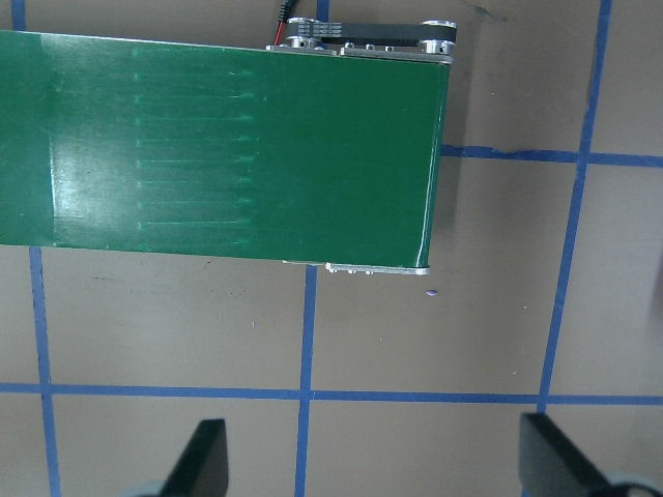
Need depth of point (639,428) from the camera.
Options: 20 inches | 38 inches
20 inches
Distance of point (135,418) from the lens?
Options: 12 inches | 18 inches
18 inches
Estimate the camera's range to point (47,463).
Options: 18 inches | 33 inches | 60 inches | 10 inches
18 inches
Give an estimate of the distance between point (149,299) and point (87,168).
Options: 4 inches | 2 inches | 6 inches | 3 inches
6 inches
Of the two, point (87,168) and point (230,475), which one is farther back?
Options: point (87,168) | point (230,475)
point (230,475)
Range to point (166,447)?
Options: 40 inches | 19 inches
19 inches
